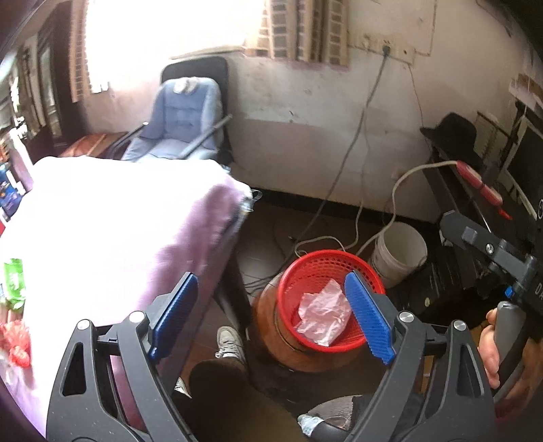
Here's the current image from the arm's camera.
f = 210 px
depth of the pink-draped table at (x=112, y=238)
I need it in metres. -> It's roughly 0.187 m from the lens.
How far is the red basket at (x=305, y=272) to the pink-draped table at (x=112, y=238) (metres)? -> They're about 0.369 m apart.
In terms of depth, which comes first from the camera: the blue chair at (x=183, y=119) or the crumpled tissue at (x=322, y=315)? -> The nearer one is the crumpled tissue.
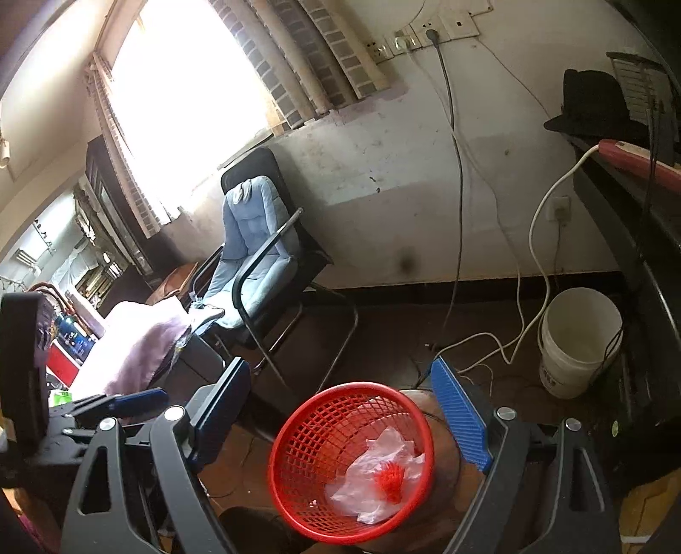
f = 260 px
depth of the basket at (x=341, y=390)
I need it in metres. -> It's roughly 0.327 m from the lens.
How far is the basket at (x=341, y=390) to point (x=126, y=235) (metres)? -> They're about 2.295 m apart.
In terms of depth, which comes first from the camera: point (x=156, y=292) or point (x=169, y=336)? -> The nearer one is point (x=169, y=336).
